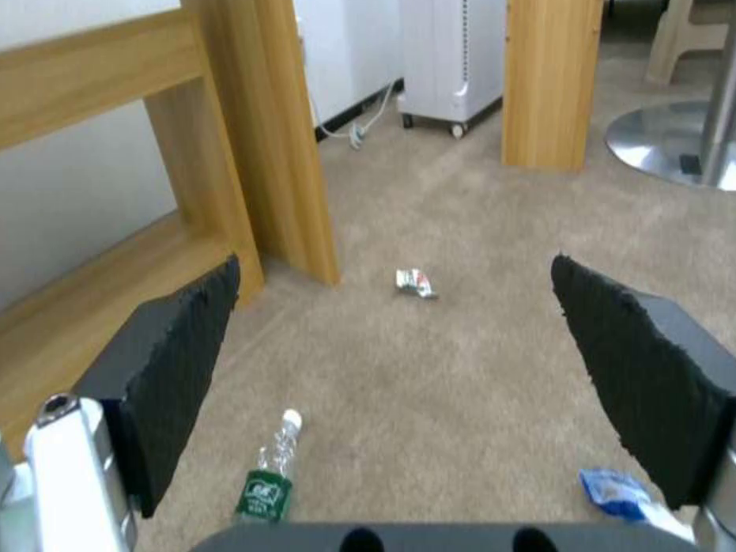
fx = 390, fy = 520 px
Is it more than 10 inches from the camera to point (36, 375)? Reply YES or NO.
Answer:
YES
what depth is the wrapper at pixel (414, 284) at
I need it in inches.
Answer:
31.6
Could you tell me how far apart point (364, 97) and the bottle at pixel (269, 474) really are? I need it in inches.
Answer:
59.4
Tell me the distance between the camera and the bottle at pixel (269, 474). I need it in inches.
Answer:
20.5
How far back from the lens is point (553, 383)? I need it in inches.
Answer:
23.7
